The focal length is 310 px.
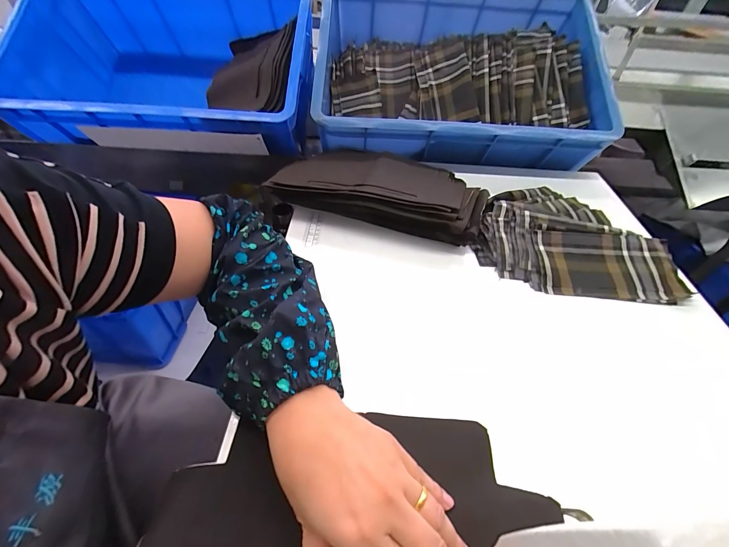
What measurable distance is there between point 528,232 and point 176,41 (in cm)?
82.3

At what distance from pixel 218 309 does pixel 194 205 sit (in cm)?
10.4

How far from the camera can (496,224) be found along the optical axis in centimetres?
43.2

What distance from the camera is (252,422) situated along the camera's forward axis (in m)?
0.272

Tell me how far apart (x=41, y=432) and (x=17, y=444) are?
0.013m

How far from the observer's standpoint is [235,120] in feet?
1.681

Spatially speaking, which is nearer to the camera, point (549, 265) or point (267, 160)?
point (549, 265)

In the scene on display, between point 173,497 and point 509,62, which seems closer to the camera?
point 173,497

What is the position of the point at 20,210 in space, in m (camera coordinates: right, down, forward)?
(-0.200, -0.037, 0.183)

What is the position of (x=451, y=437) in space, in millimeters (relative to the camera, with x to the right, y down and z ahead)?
(76, 143, 275)

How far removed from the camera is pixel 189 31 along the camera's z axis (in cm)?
68.3

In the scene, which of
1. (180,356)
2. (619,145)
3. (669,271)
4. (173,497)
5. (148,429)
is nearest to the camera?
(173,497)

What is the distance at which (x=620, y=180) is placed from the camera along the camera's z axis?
1654mm

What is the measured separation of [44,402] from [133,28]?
824 millimetres

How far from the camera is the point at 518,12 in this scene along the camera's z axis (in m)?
0.680

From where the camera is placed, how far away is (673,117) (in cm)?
77.9

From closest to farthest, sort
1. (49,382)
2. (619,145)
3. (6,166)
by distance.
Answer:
(6,166) < (49,382) < (619,145)

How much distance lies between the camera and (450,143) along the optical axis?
55.8cm

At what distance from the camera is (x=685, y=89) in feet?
2.665

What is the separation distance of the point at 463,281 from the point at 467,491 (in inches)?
9.68

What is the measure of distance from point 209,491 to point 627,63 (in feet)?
3.935

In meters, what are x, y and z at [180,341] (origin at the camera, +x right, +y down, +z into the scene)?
(-0.411, 0.152, 0.704)

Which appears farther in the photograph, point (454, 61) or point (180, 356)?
point (180, 356)
